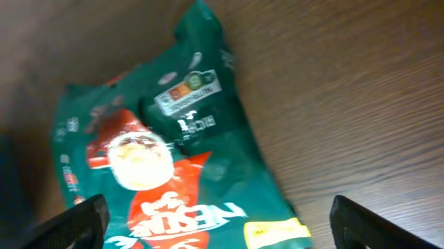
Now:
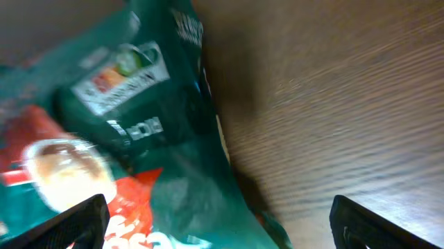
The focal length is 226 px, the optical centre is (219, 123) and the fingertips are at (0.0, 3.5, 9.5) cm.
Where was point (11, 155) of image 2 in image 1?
[99, 145]
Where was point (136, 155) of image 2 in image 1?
[190, 143]
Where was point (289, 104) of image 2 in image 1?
[296, 114]
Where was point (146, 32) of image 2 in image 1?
[206, 62]
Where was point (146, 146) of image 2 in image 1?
[199, 137]
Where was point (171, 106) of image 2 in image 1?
[222, 108]
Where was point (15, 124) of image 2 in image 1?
[107, 122]
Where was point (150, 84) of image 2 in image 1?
[209, 94]
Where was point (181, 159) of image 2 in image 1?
[225, 145]
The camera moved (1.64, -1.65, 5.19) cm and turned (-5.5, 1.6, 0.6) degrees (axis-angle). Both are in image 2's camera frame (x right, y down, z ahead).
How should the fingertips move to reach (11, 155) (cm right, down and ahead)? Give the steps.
In image 1: (99, 145)
Lens distortion: small
Corrected for the turn = (99, 145) rotated by (5.5, -1.6, -0.6) degrees = (92, 125)
Disparity in x = 92 − 11 = 81 px
Pixels from centre = 92 − 219 = -127 px
Depth = (focal length × move right − pixels from centre × move ahead) / disparity = (226 × 1.64 − (-127) × 5.19) / 81 = (370.64 − (-659.13)) / 81 = 1029.77 / 81 = 12.7 cm
Right of the camera ≈ -11.9 cm
Down from the camera ≈ 1.8 cm
Offset = (right, down, depth) − fingertips = (-11.9, 1.8, 12.7) − (0.0, 3.5, 9.5) = (-11.9, -1.7, 3.2) cm
Between the fingers? no
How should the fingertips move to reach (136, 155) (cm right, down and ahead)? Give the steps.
In image 1: (190, 143)
Lens distortion: small
Corrected for the turn = (190, 143) rotated by (5.5, -1.6, -0.6) degrees = (184, 122)
Disparity in x = 184 − 136 = 48 px
Pixels from centre = 184 − 219 = -35 px
Depth = (focal length × move right − pixels from centre × move ahead) / disparity = (226 × 1.64 − (-35) × 5.19) / 48 = (370.64 − (-181.65)) / 48 = 552.29 / 48 = 11.5 cm
Right of the camera = (x − centre x) × depth / focal length = (136 − 219) × 11.5 / 226 = -4.2 cm
Down from the camera = (y − centre y) × depth / focal length = (155 − 123) × 11.5 / 226 = 1.6 cm
Offset = (right, down, depth) − fingertips = (-4.2, 1.6, 11.5) − (0.0, 3.5, 9.5) = (-4.2, -1.9, 2.0) cm
Between the fingers? no
